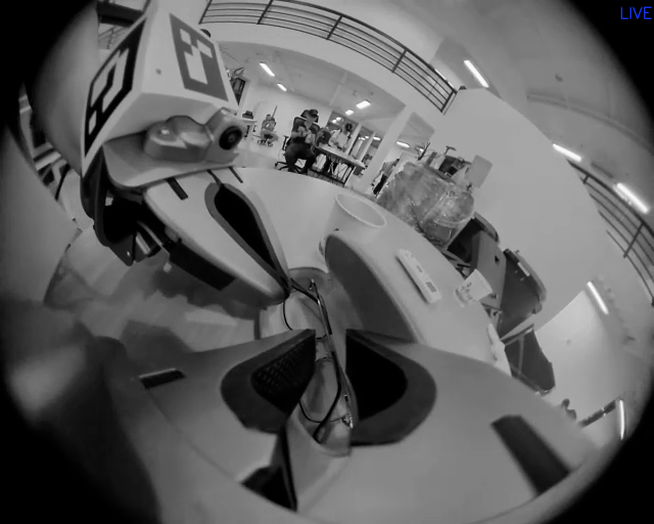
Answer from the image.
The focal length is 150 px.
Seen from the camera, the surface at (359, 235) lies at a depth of 7.0 inches.
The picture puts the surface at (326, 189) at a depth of 18.3 inches.
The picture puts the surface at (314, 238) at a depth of 10.0 inches.
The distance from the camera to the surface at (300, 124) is 81.0 inches.
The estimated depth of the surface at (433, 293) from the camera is 10.5 inches.
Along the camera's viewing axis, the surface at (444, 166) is 40.2 inches out.
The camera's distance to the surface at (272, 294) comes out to 3.8 inches.
